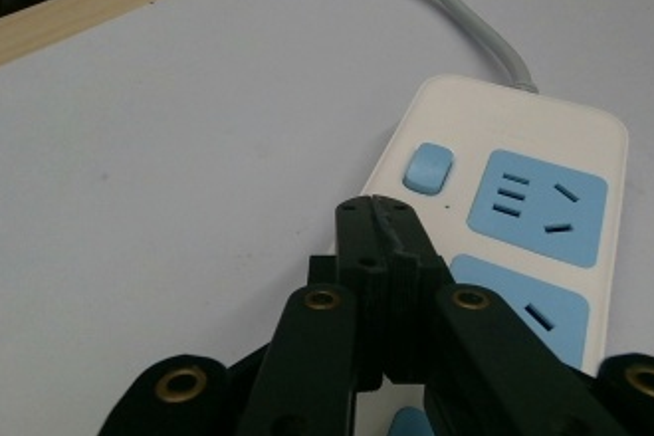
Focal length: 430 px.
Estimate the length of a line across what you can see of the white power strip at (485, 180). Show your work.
Physical size: about 7.4 cm
Opposite edges: (396, 129), (614, 254)
Size in pixels = sqrt((614 - 396)^2 + (254 - 129)^2) = 251 px
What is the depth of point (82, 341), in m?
0.134
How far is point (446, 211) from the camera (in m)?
0.124
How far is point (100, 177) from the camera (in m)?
0.173
